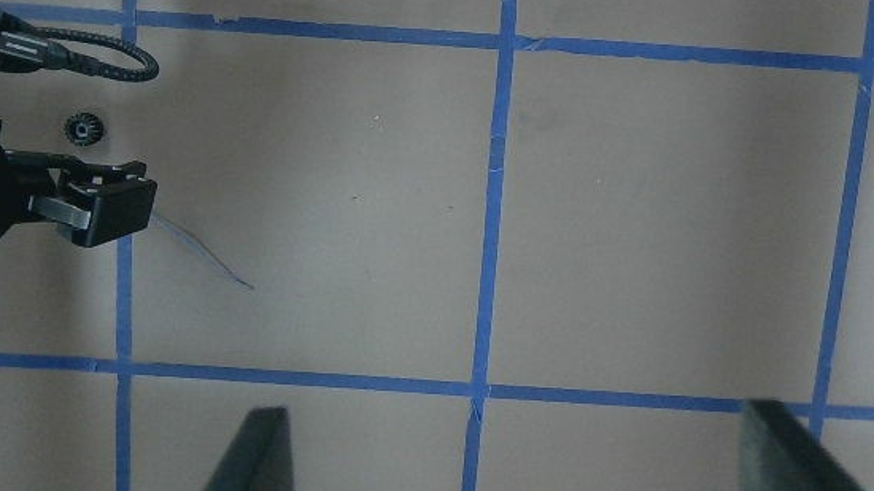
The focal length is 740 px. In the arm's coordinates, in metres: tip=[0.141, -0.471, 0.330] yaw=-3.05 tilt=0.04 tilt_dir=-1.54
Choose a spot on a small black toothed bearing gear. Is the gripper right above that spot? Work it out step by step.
Small black toothed bearing gear: pixel (83, 129)
Going straight down, the gripper lands at: (474, 206)
Error right in the picture: about -0.255 m
Error up in the picture: about 0.058 m
Picture right, in the arm's axes = (cos(yaw), sin(yaw)) = (cos(-3.05), sin(-3.05)) = (-0.996, -0.091)
Picture up, in the arm's axes = (-sin(yaw), cos(yaw)) = (0.091, -0.996)
Move = error right * picture right + error up * picture up = -0.255 * (-0.996, -0.091) + 0.058 * (0.091, -0.996) = (0.259, -0.035) m
Target = tip + move = (0.141, -0.471) + (0.259, -0.035) = (0.400, -0.506) m
Length of the move = sqrt(0.259^2 + (-0.035)^2) = 0.261 m
Lined up (within 0.02 m)? 0.261 >= 0.02, so no
